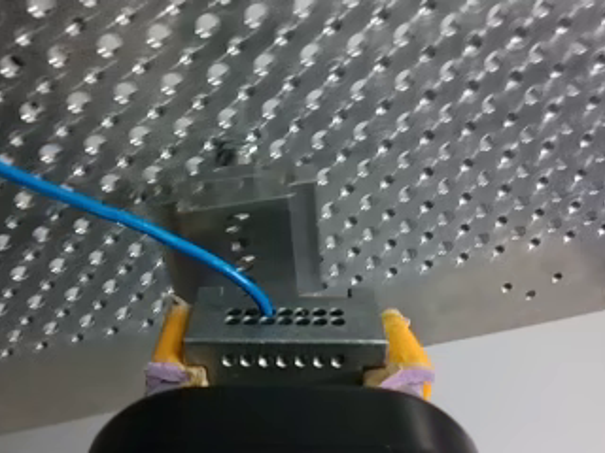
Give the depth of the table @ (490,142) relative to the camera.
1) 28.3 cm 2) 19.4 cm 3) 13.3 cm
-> 1)
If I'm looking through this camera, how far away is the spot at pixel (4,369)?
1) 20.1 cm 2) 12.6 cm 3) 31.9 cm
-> 3)
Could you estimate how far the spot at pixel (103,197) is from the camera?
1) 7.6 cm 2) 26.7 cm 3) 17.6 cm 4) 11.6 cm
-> 2)
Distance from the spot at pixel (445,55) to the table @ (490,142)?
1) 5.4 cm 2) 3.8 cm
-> 1)
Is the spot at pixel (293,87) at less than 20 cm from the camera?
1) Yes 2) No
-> 2)
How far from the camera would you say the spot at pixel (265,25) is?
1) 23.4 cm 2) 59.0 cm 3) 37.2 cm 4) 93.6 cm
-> 1)
